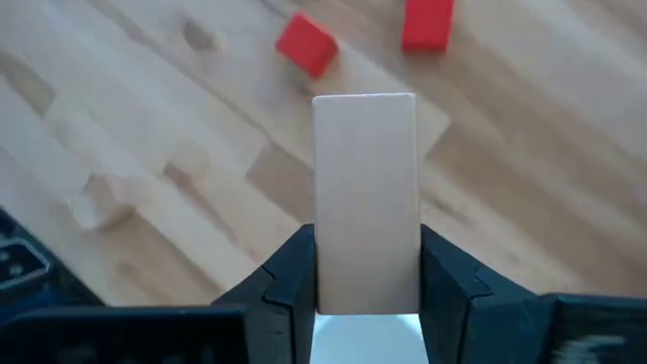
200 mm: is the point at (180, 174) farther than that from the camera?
yes
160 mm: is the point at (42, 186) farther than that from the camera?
yes
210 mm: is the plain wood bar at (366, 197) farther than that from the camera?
no
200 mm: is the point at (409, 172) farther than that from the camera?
no
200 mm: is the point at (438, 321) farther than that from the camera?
no
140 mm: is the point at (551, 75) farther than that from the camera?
yes
